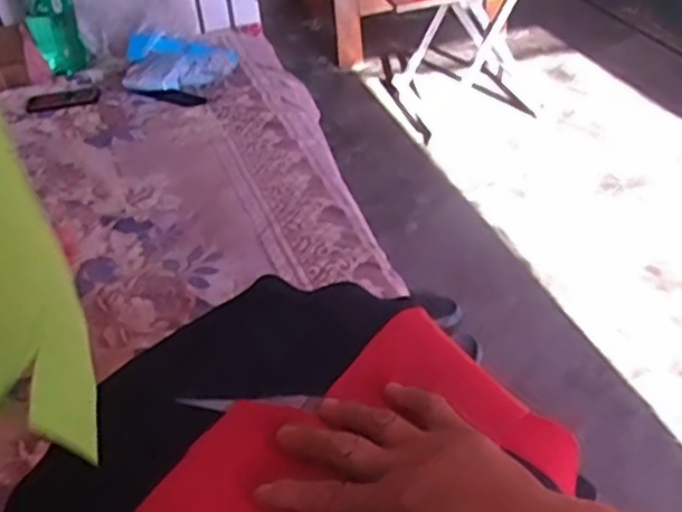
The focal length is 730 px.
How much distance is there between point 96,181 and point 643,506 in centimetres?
108.0

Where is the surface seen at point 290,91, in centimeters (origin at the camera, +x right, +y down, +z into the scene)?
(-9.5, -30.8, 136.2)

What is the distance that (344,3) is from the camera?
2.579 m

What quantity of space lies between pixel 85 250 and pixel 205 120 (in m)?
0.375

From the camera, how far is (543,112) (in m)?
2.382

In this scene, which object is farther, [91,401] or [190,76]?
[190,76]

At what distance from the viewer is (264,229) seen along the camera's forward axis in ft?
3.323

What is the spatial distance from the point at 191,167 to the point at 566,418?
85.2 centimetres

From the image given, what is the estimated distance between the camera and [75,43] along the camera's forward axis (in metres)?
1.445

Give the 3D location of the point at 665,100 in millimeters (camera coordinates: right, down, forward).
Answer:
(1118, -537, 2510)

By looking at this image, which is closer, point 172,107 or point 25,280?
point 25,280

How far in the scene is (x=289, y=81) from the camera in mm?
1394

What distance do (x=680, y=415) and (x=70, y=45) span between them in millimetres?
1388

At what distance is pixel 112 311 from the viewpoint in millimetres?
912

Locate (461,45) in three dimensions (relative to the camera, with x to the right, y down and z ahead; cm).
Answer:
(43.7, -76.7, 265.3)

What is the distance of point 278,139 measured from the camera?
121.2cm

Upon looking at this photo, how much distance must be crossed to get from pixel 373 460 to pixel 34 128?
1.114m

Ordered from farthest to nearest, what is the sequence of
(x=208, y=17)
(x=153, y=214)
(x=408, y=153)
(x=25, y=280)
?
1. (x=408, y=153)
2. (x=208, y=17)
3. (x=153, y=214)
4. (x=25, y=280)

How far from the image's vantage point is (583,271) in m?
1.709

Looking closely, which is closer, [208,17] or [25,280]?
[25,280]

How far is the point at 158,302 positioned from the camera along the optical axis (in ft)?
3.011

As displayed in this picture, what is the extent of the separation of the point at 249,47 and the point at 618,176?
3.747ft

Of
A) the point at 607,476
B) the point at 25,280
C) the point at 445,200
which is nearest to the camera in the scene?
the point at 25,280
